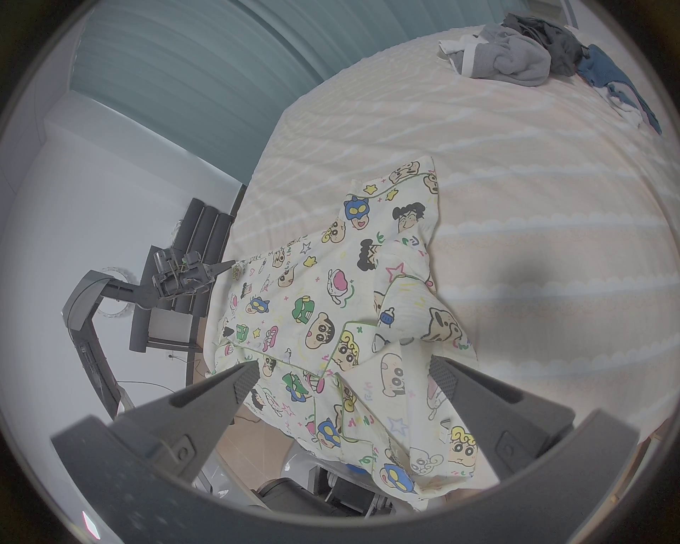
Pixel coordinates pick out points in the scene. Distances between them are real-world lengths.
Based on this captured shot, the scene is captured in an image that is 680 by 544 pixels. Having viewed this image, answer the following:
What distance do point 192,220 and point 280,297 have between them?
2.010 meters

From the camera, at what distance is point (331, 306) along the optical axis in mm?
260

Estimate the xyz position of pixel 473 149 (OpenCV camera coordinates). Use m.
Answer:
(0.195, -0.178, 0.196)

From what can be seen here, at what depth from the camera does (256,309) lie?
36.0cm

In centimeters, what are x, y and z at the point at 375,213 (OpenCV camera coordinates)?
(5.4, -8.8, 26.5)

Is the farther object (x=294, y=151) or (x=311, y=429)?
(x=294, y=151)

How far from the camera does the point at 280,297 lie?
1.094 feet

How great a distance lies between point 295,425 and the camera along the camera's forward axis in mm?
237

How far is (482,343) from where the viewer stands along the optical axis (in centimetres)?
14.6

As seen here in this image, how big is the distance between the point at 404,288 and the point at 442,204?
0.433ft

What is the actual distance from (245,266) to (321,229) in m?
0.270

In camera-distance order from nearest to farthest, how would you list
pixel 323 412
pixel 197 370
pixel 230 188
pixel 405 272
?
pixel 405 272 → pixel 323 412 → pixel 197 370 → pixel 230 188

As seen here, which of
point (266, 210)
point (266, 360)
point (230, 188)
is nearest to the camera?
point (266, 360)

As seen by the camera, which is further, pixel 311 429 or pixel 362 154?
pixel 362 154

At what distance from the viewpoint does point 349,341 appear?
205 millimetres

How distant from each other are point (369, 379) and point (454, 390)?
0.151 m

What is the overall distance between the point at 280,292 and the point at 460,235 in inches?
12.07

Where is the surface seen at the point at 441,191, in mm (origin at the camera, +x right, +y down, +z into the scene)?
(137, -108, 215)

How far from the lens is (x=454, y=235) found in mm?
193

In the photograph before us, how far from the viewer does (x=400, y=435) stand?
15.5 centimetres

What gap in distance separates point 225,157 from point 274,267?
212.6cm

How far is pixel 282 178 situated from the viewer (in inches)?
19.99
